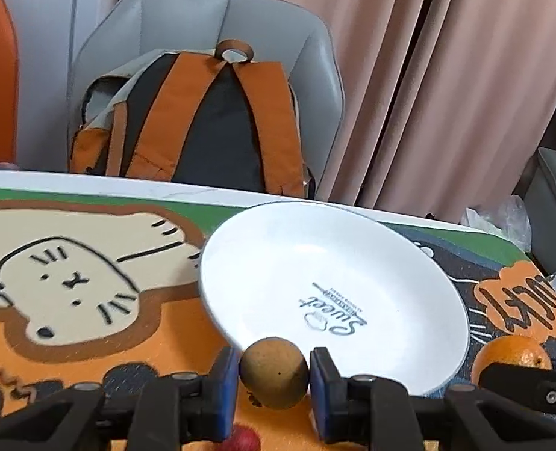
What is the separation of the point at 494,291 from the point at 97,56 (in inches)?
27.11

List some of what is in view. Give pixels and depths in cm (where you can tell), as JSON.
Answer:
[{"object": "cartoon cat mat", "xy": [9, 272], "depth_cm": 30.0}, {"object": "small round brown fruit", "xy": [272, 370], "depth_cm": 12.5}, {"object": "white plate", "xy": [282, 272], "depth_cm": 36.3}, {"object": "small red fruit", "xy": [237, 443]}, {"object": "backpack", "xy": [190, 127], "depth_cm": 64.7}]

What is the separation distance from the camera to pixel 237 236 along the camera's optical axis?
0.347 meters

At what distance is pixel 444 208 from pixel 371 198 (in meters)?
0.412

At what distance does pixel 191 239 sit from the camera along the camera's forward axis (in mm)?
388

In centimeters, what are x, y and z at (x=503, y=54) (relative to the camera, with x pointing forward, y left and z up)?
(151.5, -88.3, 68.6)

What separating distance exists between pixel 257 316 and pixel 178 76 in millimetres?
486

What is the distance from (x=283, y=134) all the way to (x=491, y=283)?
1.256 ft

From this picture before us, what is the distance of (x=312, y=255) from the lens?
15.20 inches

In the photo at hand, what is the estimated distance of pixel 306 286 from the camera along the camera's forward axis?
1.184ft

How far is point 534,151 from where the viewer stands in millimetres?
1869

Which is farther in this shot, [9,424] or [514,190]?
[514,190]

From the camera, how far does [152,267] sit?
0.347 metres

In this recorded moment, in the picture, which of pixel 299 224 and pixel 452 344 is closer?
pixel 452 344

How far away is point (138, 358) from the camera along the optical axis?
27.4 centimetres

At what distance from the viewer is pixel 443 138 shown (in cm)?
170.1

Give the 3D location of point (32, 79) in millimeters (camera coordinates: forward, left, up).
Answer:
(863, 551, 336)

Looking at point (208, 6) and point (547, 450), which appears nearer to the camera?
point (547, 450)
